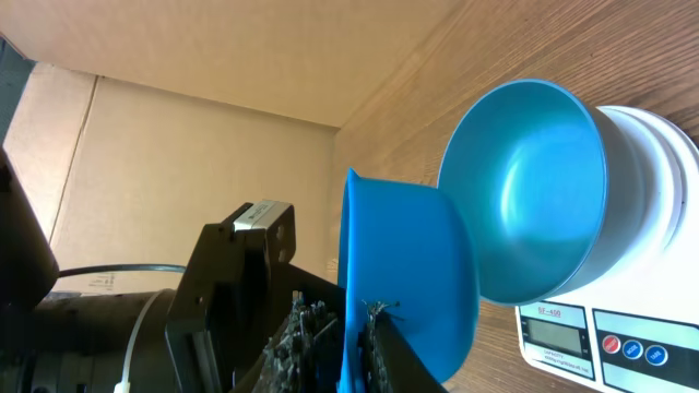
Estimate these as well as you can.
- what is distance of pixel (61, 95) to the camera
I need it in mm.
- It's 760 mm away.
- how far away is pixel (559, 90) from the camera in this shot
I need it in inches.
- Its depth is about 8.8 in.
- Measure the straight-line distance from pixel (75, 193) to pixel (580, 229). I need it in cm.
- Close to 90.7 cm.
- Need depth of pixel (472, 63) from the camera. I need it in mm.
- 478 mm.
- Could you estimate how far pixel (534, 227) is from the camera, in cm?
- Approximately 31.2 cm.
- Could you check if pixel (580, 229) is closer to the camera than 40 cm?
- Yes.
